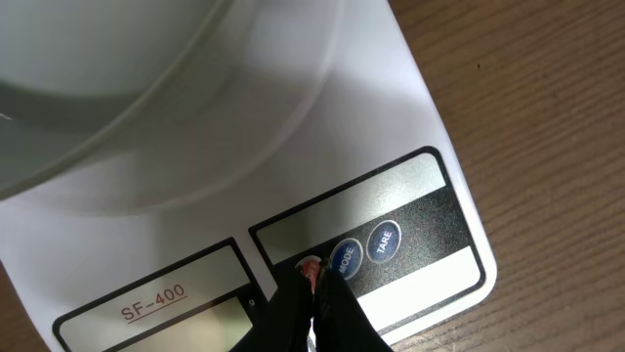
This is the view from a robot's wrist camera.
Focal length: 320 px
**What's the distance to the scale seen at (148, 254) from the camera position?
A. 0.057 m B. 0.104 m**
B.

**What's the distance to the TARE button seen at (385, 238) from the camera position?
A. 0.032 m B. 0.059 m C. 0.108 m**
C.

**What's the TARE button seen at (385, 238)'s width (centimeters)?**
1.1 cm

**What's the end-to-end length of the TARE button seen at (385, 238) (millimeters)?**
16 mm

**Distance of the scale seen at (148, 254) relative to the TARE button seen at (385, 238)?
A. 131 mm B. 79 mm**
B.

